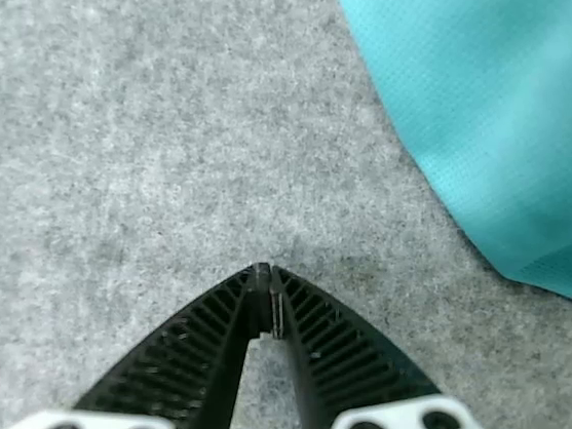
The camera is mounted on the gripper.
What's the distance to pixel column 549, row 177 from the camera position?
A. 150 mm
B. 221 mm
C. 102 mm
C
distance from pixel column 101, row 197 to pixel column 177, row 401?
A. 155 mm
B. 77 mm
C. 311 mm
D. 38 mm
B
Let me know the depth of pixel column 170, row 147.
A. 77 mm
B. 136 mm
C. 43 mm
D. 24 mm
B
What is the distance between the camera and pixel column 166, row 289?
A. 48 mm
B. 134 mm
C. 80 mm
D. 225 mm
B
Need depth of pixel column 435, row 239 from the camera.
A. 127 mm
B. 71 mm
A
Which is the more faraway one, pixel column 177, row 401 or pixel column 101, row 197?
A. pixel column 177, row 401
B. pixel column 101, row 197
B
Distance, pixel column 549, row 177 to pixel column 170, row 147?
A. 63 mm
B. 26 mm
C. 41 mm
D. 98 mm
D
